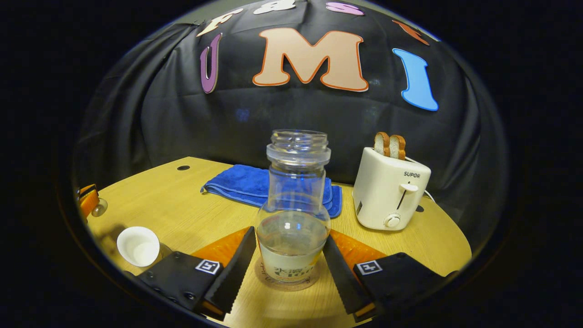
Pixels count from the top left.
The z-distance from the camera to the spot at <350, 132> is 40.4 cm.
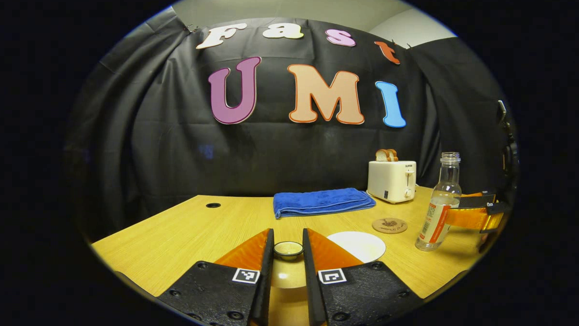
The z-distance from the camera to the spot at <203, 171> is 58.1 cm.
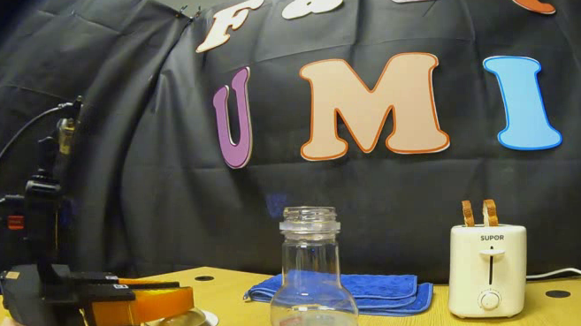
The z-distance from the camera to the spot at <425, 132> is 59.7 cm.
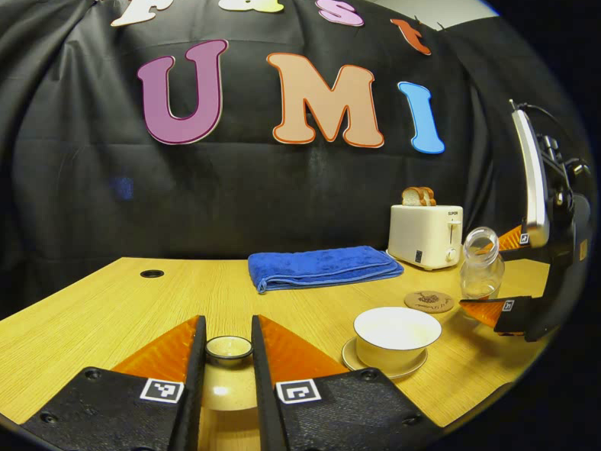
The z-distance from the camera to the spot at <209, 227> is 58.9 cm.
